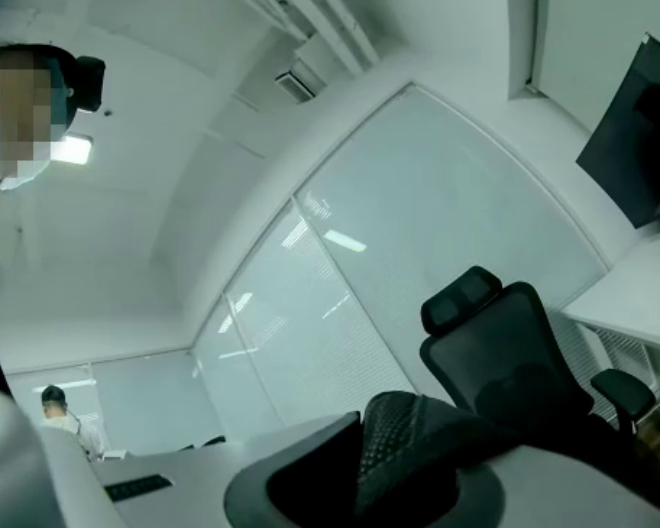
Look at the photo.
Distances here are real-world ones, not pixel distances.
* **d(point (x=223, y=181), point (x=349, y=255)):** 2.0 m.
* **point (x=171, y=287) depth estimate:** 3.1 m.
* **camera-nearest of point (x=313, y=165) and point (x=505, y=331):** Point (x=505, y=331).
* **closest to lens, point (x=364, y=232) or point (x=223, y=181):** Point (x=364, y=232).
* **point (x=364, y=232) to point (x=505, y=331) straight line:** 1.0 m.
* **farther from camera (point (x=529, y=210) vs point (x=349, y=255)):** Point (x=349, y=255).
